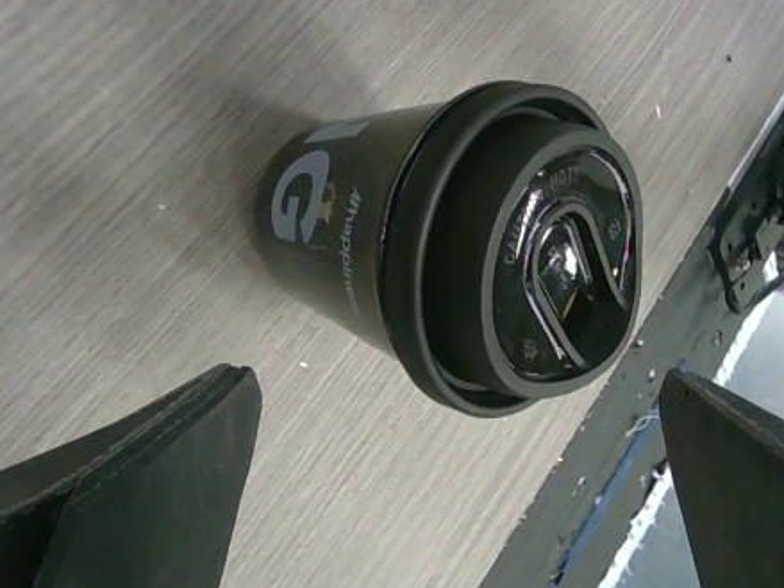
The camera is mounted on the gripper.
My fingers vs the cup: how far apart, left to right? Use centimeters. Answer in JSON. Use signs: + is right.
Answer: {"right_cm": 0.2}
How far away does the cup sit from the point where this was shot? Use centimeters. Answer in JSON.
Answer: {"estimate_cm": 15.7}
